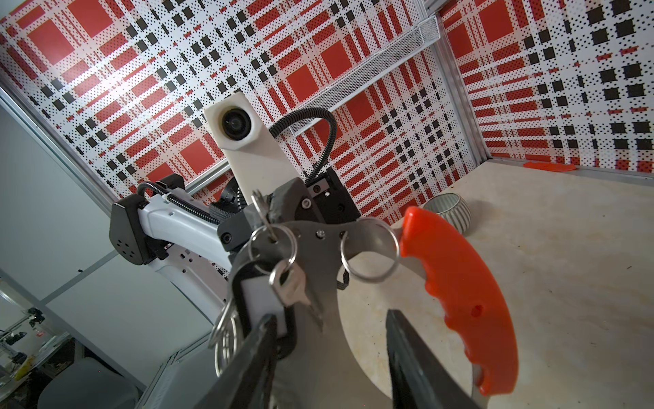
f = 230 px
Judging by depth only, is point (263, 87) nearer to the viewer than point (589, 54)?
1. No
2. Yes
1. No

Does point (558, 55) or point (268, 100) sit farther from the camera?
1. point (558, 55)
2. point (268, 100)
2. point (268, 100)

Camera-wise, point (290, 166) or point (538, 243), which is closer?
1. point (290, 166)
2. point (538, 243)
1. point (290, 166)

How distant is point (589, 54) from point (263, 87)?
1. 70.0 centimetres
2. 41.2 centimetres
1. 70.0 centimetres

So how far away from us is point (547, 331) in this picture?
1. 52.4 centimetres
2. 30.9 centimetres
2. 30.9 centimetres

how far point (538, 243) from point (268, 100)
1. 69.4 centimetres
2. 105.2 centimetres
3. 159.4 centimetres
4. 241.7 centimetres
1. 69.4 centimetres

